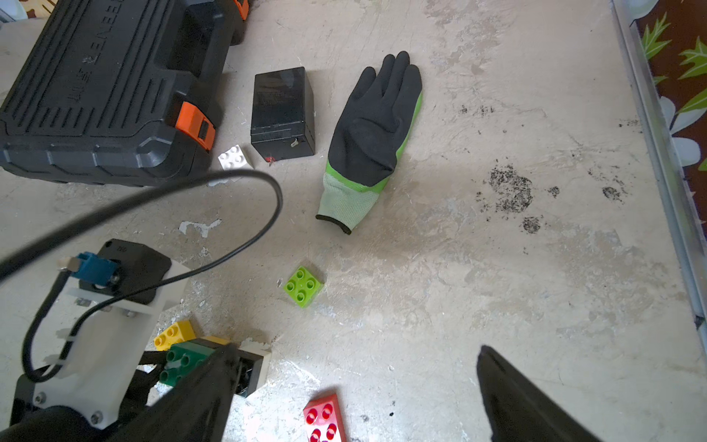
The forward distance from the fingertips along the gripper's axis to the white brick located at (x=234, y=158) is 26.8 cm.
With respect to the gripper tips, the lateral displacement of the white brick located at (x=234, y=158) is 16.0 cm left.
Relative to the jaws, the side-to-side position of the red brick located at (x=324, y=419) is 2.7 cm left.
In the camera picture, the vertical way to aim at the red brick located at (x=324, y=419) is down.
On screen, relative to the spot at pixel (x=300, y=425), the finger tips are higher.
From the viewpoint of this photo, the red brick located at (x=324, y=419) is 23.9 cm away.
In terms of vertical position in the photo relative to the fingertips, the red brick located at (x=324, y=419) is further down.
